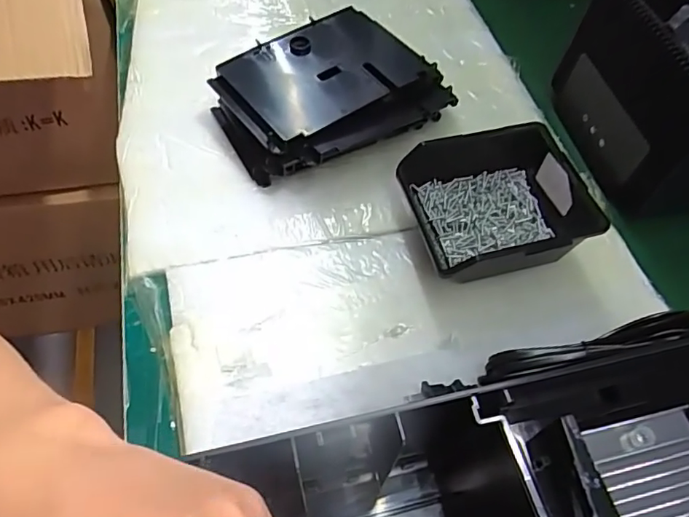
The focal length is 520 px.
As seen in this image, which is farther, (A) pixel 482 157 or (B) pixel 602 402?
(A) pixel 482 157

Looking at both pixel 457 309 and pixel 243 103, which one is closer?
pixel 457 309

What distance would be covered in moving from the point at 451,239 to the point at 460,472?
0.617ft

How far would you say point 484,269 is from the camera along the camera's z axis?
1.432ft

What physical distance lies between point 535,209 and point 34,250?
870 mm

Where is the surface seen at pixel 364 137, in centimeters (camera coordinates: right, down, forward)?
(1.9, -11.3, 48.7)

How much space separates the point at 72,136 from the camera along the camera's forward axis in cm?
76.7

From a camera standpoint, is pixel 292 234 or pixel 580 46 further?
pixel 580 46

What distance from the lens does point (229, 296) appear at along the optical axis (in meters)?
0.42

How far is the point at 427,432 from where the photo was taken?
1.144ft

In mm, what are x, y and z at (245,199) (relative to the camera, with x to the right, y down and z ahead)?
(-89, -53, 475)

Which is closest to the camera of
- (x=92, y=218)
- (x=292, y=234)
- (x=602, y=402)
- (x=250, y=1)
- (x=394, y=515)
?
(x=602, y=402)

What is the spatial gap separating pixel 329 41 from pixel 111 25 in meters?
0.36

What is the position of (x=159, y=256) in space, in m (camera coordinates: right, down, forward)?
(-0.154, -0.002, 0.437)

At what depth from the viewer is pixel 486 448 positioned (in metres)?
0.34

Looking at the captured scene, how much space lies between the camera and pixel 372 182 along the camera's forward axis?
0.50 metres

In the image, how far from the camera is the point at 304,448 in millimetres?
329

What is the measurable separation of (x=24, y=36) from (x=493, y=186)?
1.715 ft

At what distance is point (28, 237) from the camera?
911mm

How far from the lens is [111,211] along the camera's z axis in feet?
2.91

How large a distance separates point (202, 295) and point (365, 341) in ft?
0.45

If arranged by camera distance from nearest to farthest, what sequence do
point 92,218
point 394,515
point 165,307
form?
1. point 394,515
2. point 165,307
3. point 92,218
